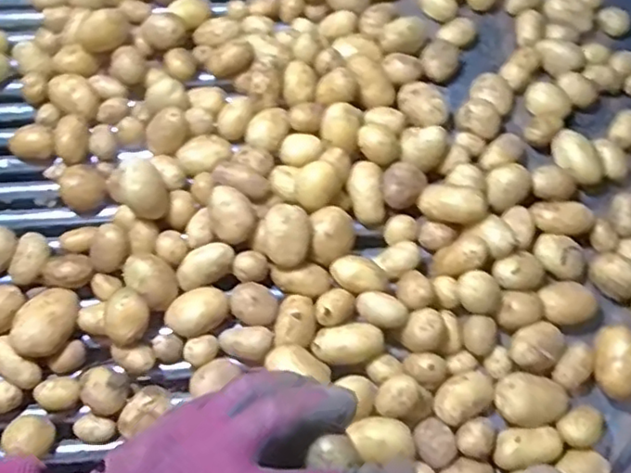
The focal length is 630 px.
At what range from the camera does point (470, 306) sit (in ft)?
1.799

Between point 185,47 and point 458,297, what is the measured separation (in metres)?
0.380

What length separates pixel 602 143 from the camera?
652mm

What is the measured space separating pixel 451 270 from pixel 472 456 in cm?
15.5

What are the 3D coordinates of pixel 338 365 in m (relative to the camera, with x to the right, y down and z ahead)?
(0.020, 0.113, 0.552)

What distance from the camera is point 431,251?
594mm

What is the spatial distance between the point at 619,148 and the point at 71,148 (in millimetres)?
544

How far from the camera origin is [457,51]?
0.674m

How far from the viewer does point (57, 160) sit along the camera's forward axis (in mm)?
610

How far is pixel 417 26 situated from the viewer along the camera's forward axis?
0.655 meters

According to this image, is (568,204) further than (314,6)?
No

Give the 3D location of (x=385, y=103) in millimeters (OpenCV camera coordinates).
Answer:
(71, -135, 647)

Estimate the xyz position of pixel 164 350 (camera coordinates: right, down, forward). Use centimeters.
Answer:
(-12.8, 9.6, 53.0)

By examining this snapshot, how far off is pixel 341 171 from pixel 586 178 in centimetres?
24.1

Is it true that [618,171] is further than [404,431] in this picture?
Yes

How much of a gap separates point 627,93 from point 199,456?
0.602 m

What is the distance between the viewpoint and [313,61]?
2.148ft

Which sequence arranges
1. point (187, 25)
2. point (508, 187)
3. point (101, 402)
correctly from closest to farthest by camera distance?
point (101, 402)
point (508, 187)
point (187, 25)

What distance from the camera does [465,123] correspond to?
2.076ft

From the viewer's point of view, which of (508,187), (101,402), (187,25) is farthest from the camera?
(187,25)

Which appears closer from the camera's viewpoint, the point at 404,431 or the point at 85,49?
the point at 404,431

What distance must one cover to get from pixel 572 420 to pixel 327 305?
22.0 centimetres

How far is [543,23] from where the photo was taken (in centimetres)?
70.9
